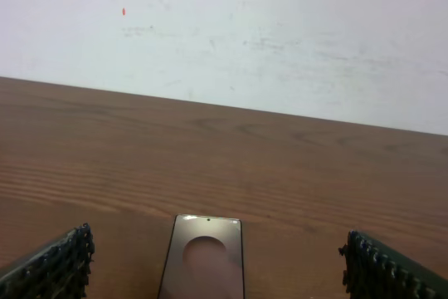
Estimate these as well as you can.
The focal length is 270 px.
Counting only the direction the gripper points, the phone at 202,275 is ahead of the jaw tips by 11.2cm.
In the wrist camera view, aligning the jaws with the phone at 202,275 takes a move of 2.0cm left and 15.4cm down.
